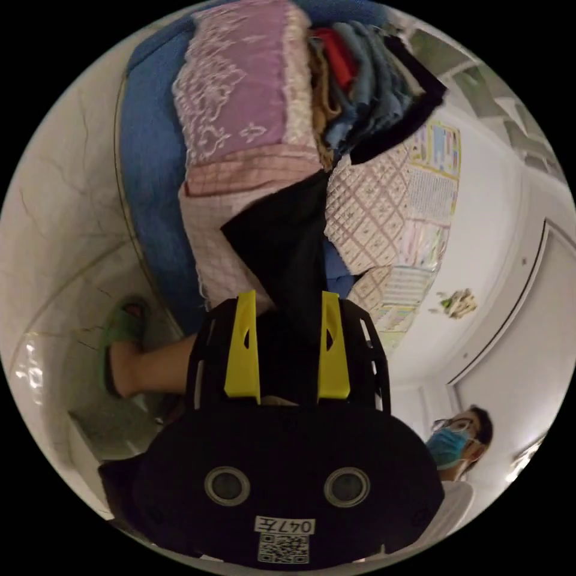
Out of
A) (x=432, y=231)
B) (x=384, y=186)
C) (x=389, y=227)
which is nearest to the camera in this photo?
(x=384, y=186)

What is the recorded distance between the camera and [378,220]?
1082mm

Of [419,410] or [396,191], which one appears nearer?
[396,191]

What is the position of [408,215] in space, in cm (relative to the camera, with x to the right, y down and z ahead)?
(129.7, -84.1, 145.0)

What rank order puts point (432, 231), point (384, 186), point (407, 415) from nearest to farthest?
point (384, 186)
point (432, 231)
point (407, 415)

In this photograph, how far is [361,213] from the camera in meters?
1.017

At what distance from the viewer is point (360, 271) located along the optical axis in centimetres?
139.3

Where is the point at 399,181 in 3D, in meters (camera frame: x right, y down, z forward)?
(0.820, -0.833, 0.937)

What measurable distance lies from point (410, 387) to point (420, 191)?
15.024 feet

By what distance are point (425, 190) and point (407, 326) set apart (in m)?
2.090

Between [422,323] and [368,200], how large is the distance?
2.504m

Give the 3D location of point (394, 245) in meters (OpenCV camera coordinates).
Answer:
(0.905, -0.414, 1.259)

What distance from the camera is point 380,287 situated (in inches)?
61.41

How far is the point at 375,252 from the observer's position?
4.173 ft

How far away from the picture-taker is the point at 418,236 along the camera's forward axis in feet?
5.220

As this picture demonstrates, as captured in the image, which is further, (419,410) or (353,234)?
(419,410)

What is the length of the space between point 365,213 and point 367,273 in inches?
23.29

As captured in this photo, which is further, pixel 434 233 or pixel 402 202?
pixel 434 233

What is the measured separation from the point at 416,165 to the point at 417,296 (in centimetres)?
175.0

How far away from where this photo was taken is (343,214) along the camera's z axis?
1000mm

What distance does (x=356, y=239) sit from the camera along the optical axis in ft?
3.724

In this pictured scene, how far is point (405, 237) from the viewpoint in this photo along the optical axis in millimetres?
1617

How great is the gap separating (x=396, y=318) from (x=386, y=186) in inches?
82.87
